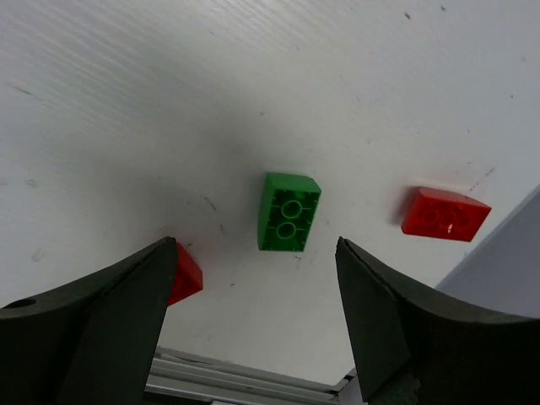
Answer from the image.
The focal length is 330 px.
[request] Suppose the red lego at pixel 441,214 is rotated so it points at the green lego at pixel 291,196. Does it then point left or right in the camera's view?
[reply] left
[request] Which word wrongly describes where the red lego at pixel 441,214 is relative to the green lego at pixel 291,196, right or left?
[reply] left
